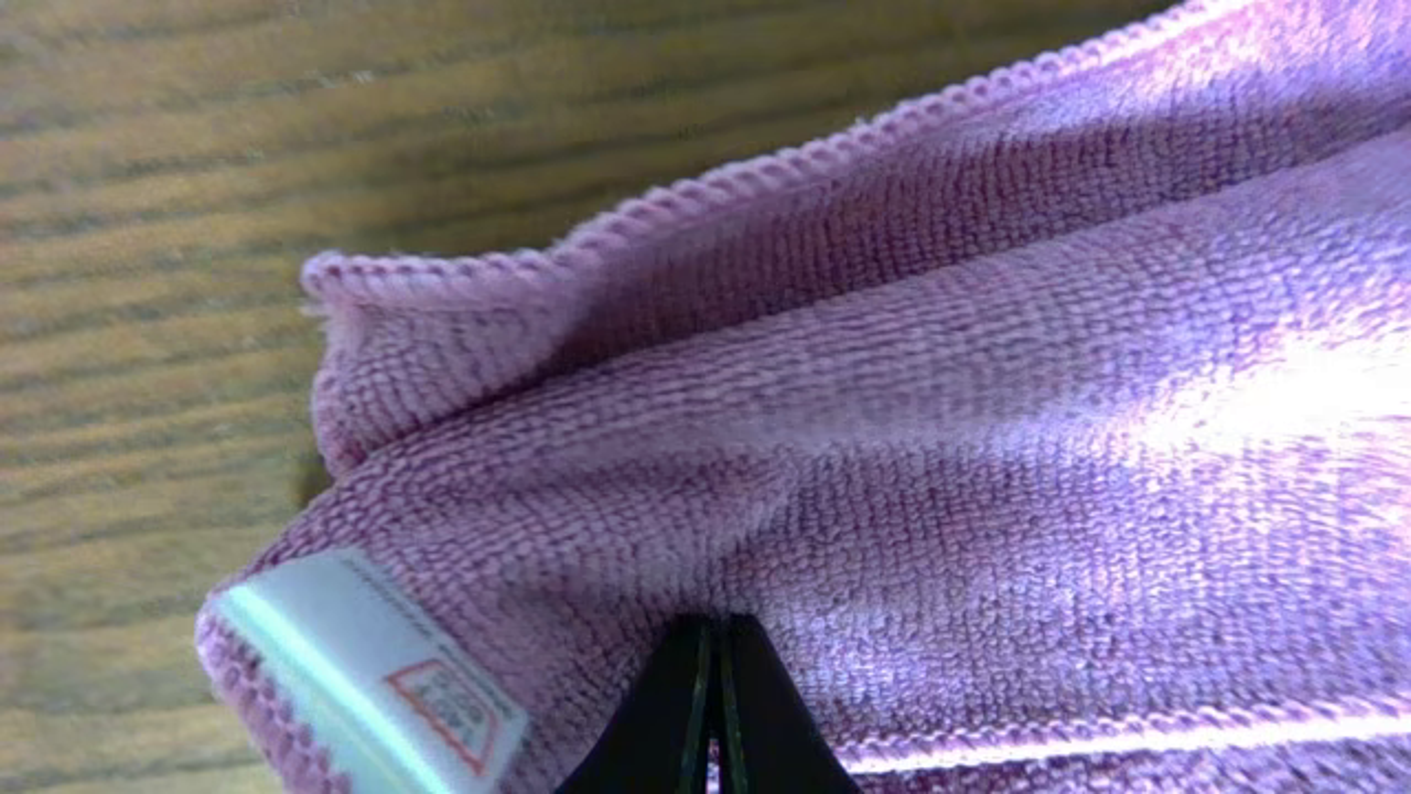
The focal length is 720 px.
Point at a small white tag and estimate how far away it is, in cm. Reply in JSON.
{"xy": [419, 726], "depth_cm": 8.3}
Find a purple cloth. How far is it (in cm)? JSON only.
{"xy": [942, 393], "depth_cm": 8.4}
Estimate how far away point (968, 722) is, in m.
0.09
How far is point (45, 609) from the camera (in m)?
0.09
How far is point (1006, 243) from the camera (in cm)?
9.0
